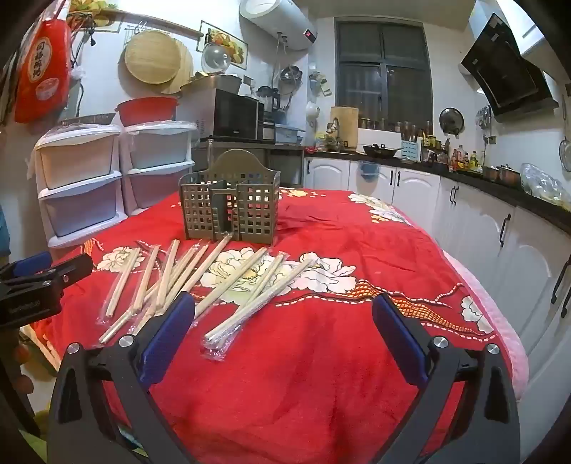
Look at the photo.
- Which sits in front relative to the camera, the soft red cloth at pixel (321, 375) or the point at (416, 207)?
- the soft red cloth at pixel (321, 375)
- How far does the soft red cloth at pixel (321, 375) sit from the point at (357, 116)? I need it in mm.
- 2508 millimetres
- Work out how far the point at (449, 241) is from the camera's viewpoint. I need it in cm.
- 115.8 centimetres
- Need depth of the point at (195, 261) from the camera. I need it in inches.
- 12.0 inches
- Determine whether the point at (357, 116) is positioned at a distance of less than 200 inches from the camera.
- yes
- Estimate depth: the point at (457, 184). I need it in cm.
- 108.0 centimetres
